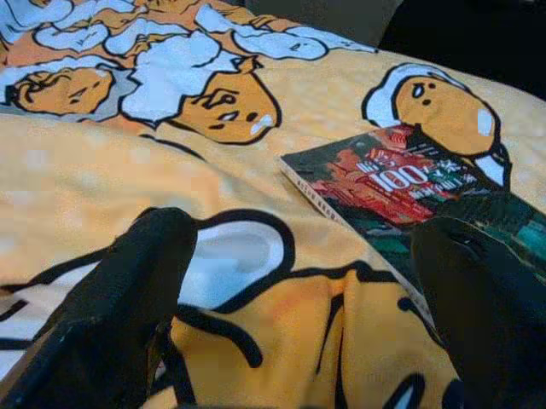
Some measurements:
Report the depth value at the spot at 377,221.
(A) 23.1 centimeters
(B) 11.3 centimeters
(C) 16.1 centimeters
A
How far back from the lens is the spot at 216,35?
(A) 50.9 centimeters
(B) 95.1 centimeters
A
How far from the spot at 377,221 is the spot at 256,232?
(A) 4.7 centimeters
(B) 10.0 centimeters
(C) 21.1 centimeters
B
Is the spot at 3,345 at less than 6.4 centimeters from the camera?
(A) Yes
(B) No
B
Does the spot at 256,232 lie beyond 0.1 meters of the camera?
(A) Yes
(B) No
A
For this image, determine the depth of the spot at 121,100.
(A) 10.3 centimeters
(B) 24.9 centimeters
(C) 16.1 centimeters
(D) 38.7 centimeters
D
